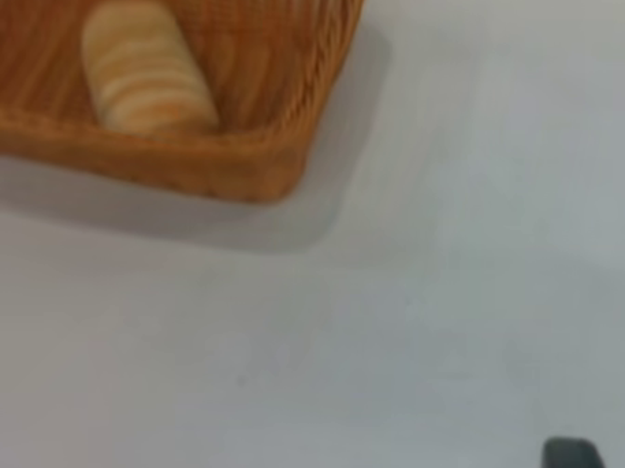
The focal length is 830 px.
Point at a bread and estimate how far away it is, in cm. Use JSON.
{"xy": [144, 65], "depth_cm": 51.4}
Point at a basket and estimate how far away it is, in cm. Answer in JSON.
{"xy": [205, 160], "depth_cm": 46.2}
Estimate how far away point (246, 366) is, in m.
0.472
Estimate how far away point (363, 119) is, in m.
0.568
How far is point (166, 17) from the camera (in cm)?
55.2
